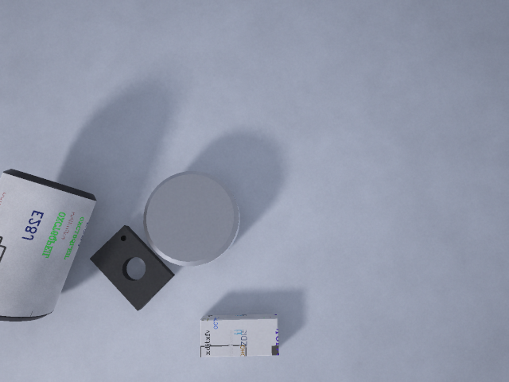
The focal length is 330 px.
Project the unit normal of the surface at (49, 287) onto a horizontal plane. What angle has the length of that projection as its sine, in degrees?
About 77°.

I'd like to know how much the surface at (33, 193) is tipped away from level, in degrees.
About 17°.

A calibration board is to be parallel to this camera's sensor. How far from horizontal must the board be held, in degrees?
About 10°.

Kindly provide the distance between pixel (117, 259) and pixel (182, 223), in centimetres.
About 7.6 cm.

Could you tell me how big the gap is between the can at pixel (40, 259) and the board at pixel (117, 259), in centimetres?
About 1.3 cm.

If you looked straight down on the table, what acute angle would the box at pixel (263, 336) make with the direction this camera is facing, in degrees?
About 88°.

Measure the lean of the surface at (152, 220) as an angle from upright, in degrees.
About 90°.

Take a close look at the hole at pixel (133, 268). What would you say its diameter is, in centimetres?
About 2.2 cm.

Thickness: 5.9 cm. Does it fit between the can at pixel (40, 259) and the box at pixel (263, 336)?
Yep.

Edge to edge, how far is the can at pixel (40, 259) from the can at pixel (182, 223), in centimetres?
About 4.6 cm.

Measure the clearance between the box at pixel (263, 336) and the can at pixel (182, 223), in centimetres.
About 4.7 cm.

